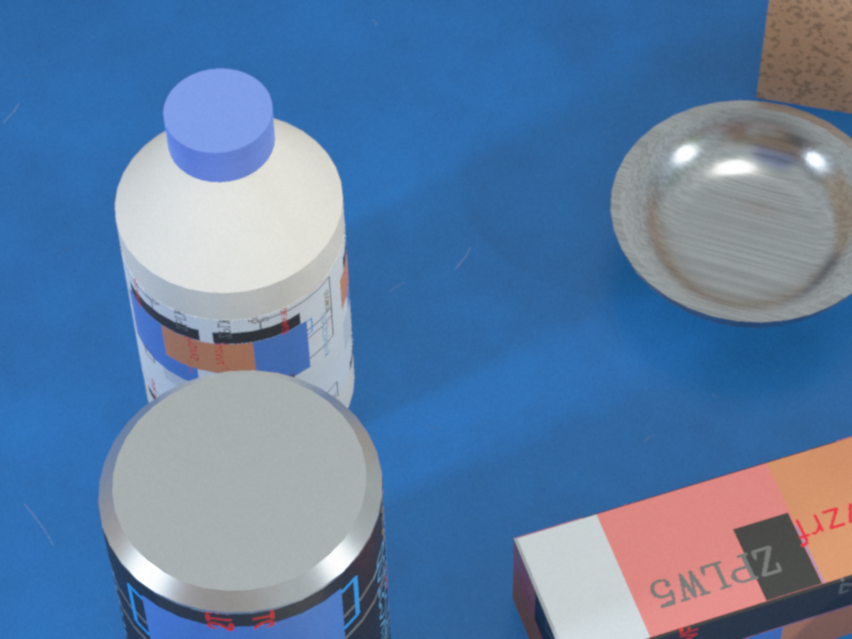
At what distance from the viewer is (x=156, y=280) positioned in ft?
2.534

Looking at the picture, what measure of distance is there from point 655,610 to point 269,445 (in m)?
0.128

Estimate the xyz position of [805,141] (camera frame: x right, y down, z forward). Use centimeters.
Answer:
(12.4, -5.8, 89.2)

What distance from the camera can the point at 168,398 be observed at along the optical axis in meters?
0.724

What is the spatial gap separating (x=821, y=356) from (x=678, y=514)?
102 mm

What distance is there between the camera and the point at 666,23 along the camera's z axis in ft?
3.094

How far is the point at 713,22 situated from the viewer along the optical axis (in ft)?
3.093

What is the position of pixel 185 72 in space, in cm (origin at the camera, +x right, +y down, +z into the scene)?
(-8.2, -8.4, 93.3)

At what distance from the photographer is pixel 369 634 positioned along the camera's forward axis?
0.741 metres

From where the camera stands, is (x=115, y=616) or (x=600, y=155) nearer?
(x=115, y=616)

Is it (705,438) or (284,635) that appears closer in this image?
(284,635)

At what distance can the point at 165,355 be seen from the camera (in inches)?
31.63

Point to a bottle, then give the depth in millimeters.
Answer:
[235,243], 761 millimeters

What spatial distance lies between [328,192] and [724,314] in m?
0.141

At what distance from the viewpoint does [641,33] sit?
94.1 centimetres

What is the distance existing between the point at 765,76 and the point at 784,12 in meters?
0.033

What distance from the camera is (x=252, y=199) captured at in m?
0.759

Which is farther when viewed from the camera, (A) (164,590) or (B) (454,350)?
(B) (454,350)
